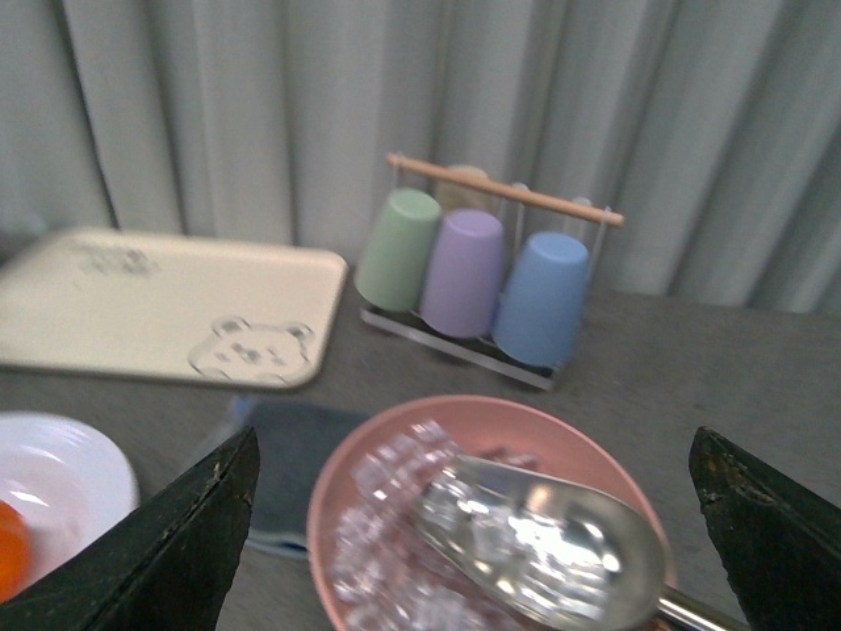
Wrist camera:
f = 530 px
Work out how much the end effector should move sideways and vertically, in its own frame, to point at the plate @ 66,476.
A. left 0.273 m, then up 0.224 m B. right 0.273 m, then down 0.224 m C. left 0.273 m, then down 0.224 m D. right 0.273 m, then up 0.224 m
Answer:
C.
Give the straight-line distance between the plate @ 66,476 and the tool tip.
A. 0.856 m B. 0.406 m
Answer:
B.
